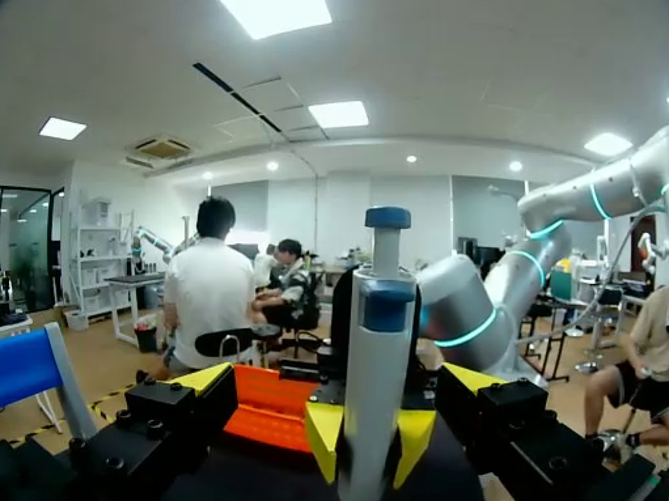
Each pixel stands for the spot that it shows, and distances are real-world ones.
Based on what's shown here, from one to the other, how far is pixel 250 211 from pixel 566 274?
5.616 m

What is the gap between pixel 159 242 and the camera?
7.838 ft

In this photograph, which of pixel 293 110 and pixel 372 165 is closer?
pixel 293 110

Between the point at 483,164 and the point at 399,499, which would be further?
the point at 483,164

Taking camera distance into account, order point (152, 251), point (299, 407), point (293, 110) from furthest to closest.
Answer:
point (152, 251)
point (293, 110)
point (299, 407)

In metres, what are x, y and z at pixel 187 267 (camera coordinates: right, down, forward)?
(-0.683, 0.073, 1.170)

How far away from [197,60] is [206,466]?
2494 millimetres

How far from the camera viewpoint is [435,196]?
5017mm

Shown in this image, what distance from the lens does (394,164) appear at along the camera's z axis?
14.914ft

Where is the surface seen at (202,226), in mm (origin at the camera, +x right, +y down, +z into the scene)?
(-661, -124, 1281)

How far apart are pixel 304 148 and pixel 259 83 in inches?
66.45

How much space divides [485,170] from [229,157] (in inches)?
172.82

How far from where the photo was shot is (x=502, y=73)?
173.8 centimetres

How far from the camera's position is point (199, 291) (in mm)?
1162

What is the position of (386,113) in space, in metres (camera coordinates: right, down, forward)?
(0.605, -1.605, 2.920)

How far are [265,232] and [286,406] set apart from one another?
17.691ft

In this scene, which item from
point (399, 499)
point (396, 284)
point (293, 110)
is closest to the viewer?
point (396, 284)

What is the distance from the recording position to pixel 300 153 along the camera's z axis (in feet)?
13.369

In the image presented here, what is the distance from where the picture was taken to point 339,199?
530.7cm

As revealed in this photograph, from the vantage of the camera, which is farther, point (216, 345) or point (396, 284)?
point (216, 345)

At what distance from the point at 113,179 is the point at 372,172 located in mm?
4835

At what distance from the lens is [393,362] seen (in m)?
0.090

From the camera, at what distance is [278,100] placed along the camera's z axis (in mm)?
2569
